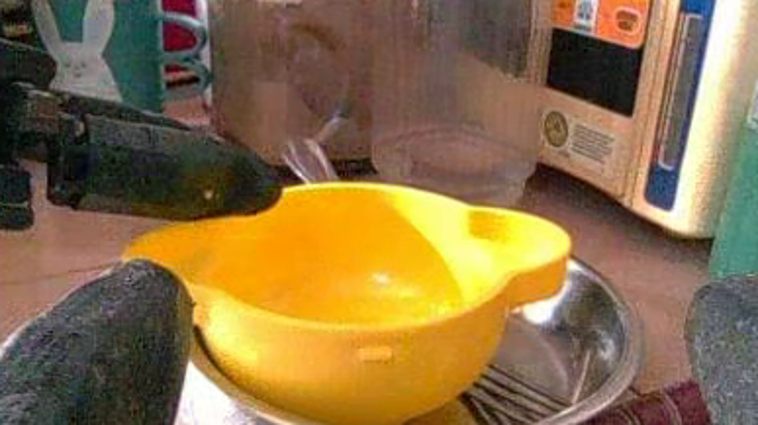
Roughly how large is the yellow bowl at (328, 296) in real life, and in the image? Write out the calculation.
Physical size ≈ 12.0 cm
Edge pixels: (126, 251), (500, 336)
Apparent size = √((500 - 126)² + (336 - 251)²) = 384 px
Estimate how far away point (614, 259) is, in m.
0.39
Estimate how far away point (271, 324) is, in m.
0.22
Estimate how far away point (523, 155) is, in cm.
43.0
